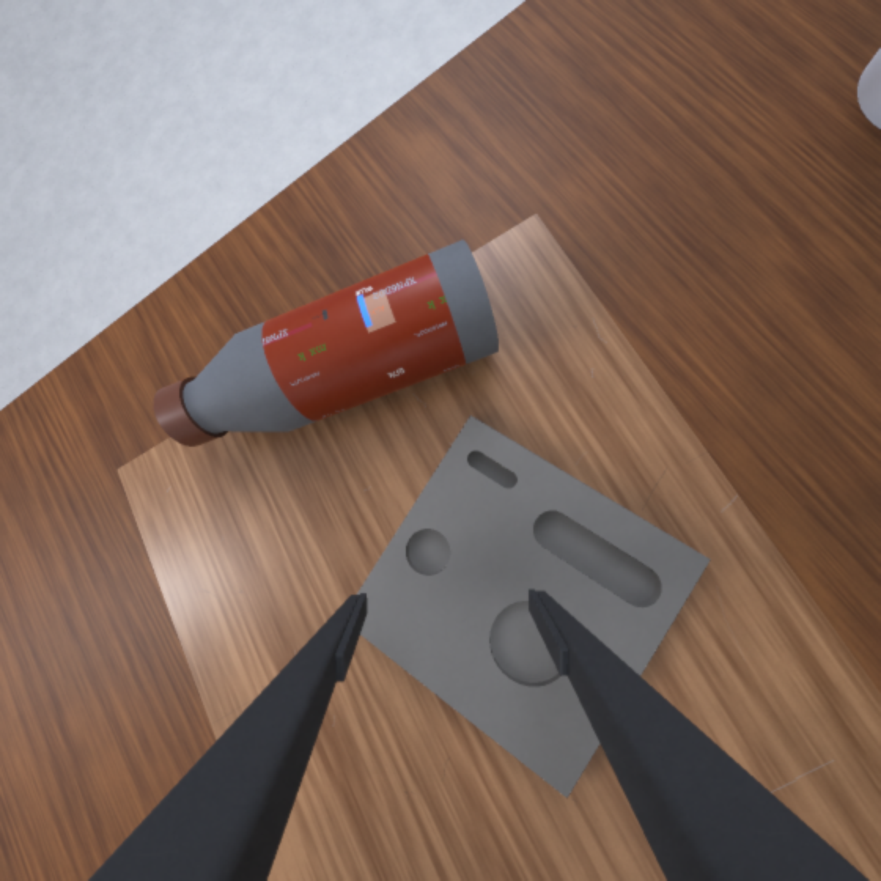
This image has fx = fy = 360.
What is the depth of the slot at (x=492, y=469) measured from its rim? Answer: approx. 0.5 centimetres
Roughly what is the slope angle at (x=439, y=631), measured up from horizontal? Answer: approx. 0°
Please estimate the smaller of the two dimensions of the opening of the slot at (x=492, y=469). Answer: approx. 0.8 centimetres
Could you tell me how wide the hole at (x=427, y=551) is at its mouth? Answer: approx. 2.0 centimetres
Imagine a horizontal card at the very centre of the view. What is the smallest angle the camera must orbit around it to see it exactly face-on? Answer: approx. 11°
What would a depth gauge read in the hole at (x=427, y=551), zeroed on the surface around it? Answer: approx. 0.5 centimetres
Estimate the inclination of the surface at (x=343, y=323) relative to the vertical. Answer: approx. 87°
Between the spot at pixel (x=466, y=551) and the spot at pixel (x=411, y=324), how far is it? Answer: approx. 9.7 centimetres
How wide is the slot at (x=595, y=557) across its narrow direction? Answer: approx. 1.7 centimetres
